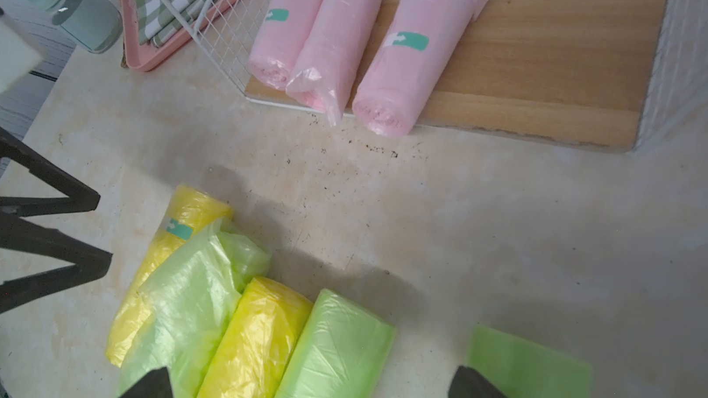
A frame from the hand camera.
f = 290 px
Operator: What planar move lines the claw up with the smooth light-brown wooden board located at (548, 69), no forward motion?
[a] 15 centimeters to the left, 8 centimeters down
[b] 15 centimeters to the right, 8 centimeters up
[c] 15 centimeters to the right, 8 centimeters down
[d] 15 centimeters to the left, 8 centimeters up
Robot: [b]
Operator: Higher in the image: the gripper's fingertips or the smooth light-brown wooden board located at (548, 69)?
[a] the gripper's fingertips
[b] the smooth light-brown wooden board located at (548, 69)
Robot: [b]
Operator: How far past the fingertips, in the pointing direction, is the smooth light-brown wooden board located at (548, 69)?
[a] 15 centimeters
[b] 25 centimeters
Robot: [a]
